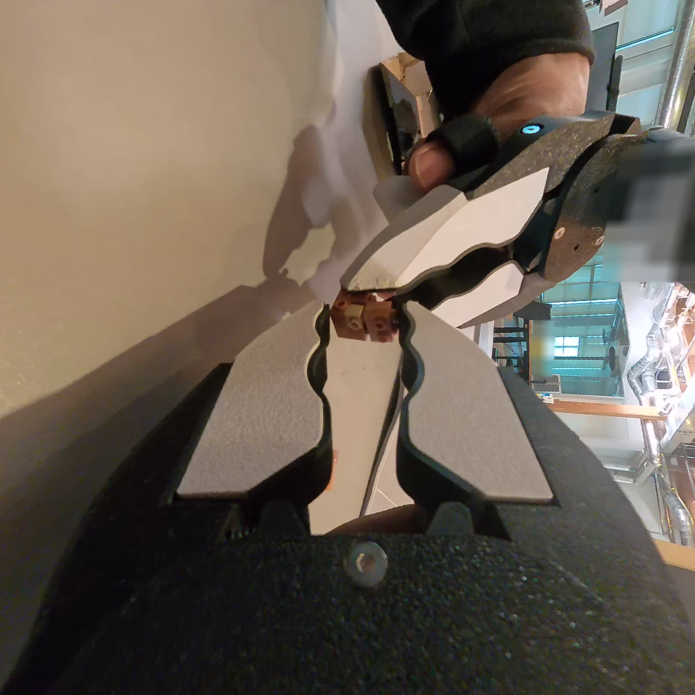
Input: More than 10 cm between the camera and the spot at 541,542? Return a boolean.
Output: False
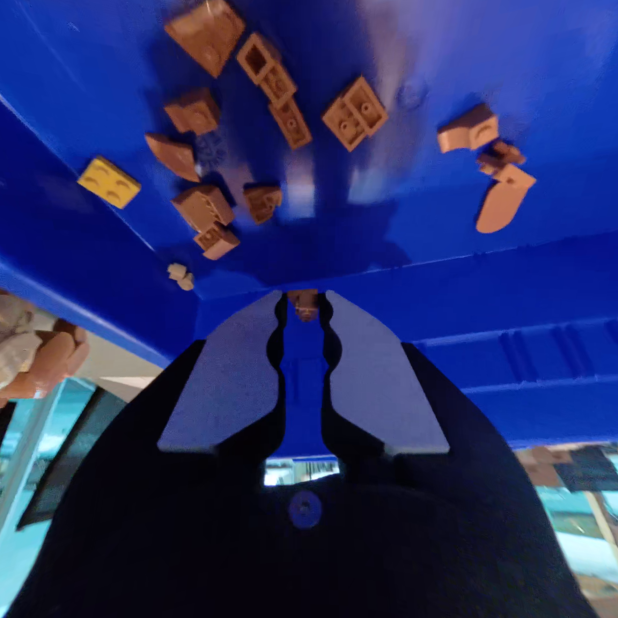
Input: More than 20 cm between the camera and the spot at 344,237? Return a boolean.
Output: False
